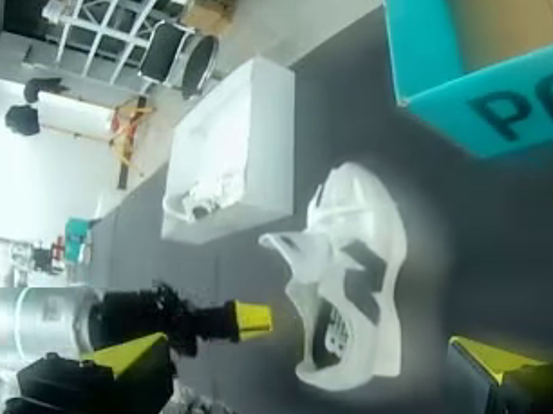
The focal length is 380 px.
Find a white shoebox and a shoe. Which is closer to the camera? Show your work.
White shoebox: at (210, 183), depth ≈ 73.5 cm
Shoe: at (347, 255), depth ≈ 42.3 cm
Comparison: 42.3 < 73.5
Answer: shoe
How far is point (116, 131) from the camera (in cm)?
457.0
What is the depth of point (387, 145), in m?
0.51
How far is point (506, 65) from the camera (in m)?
0.23
